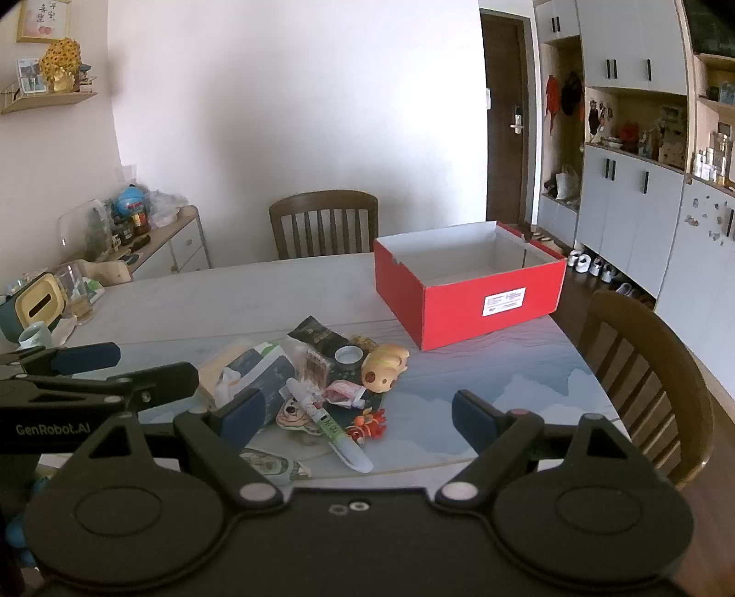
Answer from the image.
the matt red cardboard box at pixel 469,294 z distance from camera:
464 millimeters.
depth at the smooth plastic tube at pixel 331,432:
350 millimeters.
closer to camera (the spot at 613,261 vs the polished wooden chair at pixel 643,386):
The polished wooden chair at pixel 643,386.
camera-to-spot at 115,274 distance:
823 millimeters.
